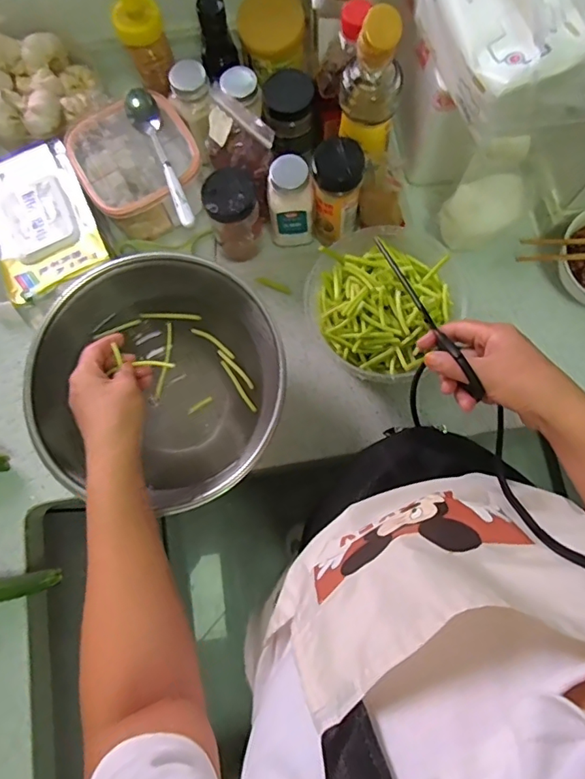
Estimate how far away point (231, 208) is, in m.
0.574
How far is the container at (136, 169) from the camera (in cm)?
62.5
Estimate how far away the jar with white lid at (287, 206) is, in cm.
59.6
